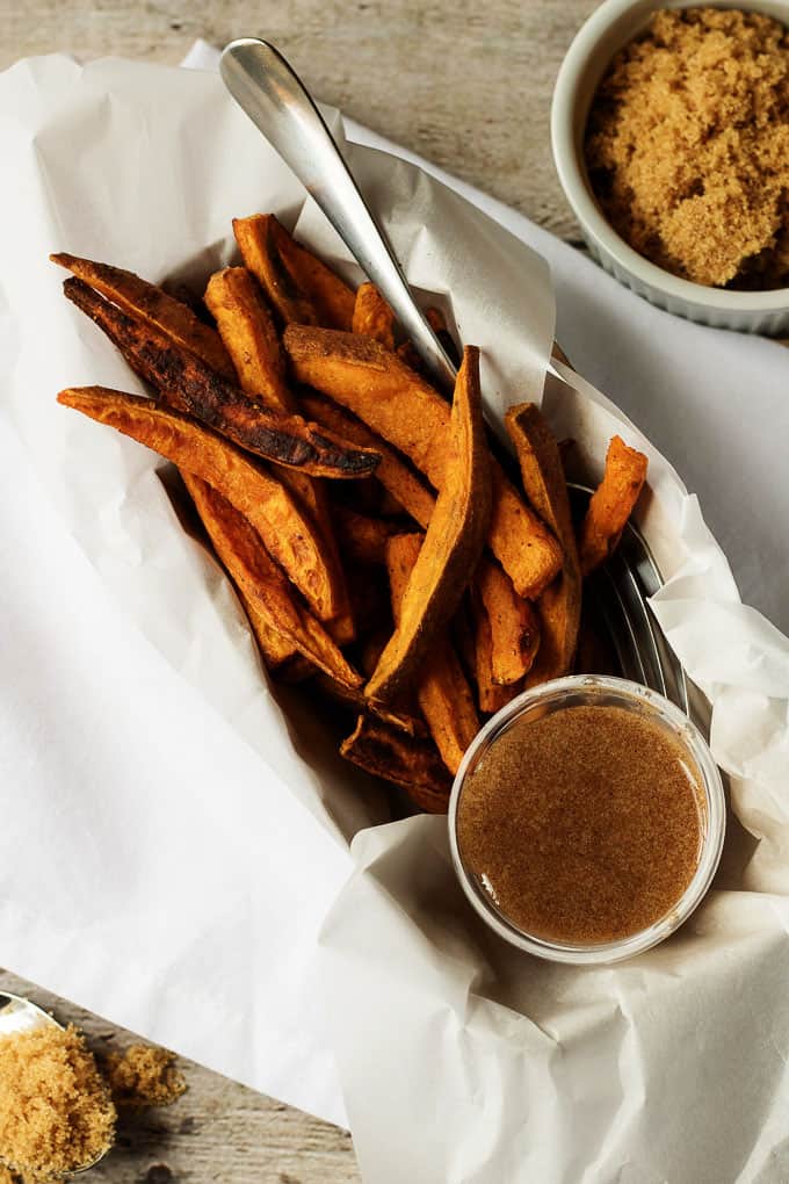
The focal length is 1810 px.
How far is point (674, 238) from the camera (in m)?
0.44
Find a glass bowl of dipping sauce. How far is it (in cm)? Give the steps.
Pixel: (588, 820)
Opposite edges: (550, 957), (625, 679)
Size in the image = sqrt((625 - 550)**2 + (957 - 679)**2) = 288 px
True size ~ 6.5 cm
Distance from the camera = focal length * true size / size in the image = 1810 * 6.5 / 288 = 40.9 cm
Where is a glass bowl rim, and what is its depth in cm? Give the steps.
Pixel: (708, 845)
Opposite edges: (580, 964), (622, 679)
Size in the image = sqrt((622 - 580)**2 + (964 - 679)**2) = 288 px
True size ~ 6.5 cm
Distance from the camera = focal length * true size / size in the image = 1810 * 6.5 / 288 = 40.9 cm
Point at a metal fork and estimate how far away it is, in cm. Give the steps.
Pixel: (381, 265)
Opposite edges: (234, 43), (683, 710)
Size in the image = sqrt((683 - 234)**2 + (710 - 43)**2) = 804 px
True size ~ 18.8 cm
Distance from the camera = focal length * true size / size in the image = 1810 * 18.8 / 804 = 42.3 cm
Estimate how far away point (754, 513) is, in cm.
46.1
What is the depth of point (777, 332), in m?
0.47
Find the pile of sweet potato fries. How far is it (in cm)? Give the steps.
Pixel: (360, 498)
Opposite edges: (71, 257), (526, 684)
Size in the image = sqrt((526 - 71)**2 + (684 - 257)**2) = 624 px
True size ~ 14.1 cm
Distance from the camera = focal length * true size / size in the image = 1810 * 14.1 / 624 = 40.9 cm
